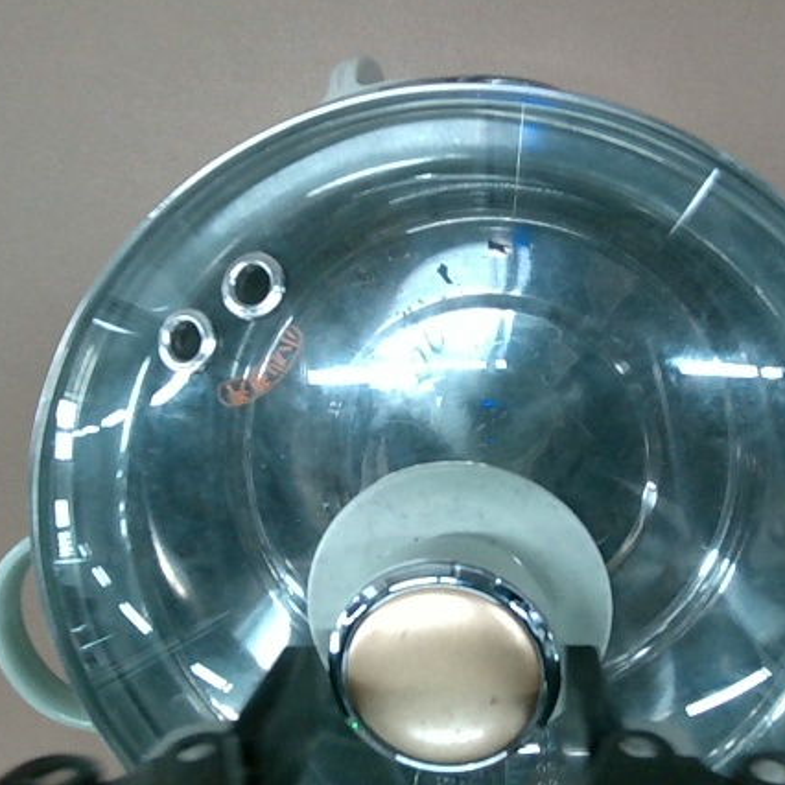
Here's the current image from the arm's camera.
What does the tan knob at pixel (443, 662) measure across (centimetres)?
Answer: roughly 3.8 cm
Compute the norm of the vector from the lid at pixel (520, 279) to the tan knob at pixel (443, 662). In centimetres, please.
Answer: roughly 10.1 cm
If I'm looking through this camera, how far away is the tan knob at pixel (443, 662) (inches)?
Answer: roughly 5.3 in
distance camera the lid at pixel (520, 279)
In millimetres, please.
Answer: roughly 191 mm
